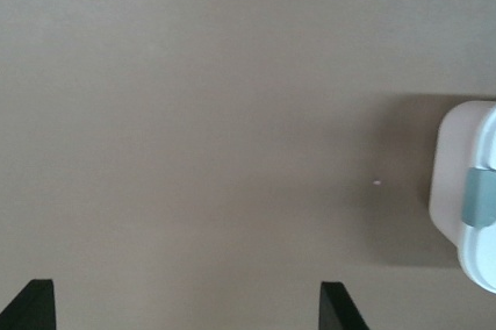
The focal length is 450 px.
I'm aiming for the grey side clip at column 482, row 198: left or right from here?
right
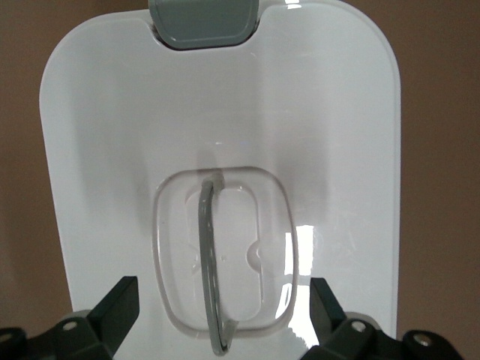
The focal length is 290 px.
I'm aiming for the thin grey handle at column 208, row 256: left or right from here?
left
